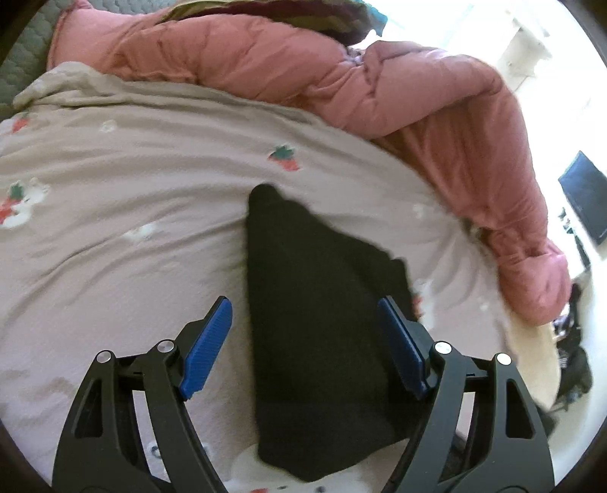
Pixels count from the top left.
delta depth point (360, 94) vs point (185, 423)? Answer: 13.0 inches
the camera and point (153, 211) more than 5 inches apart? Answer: Yes
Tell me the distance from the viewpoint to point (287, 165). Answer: 13.5 inches
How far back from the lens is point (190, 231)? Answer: 8.9 inches
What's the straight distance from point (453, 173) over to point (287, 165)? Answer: 15.7 inches
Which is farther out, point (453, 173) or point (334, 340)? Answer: Point (453, 173)
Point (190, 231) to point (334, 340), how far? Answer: 7.0 inches
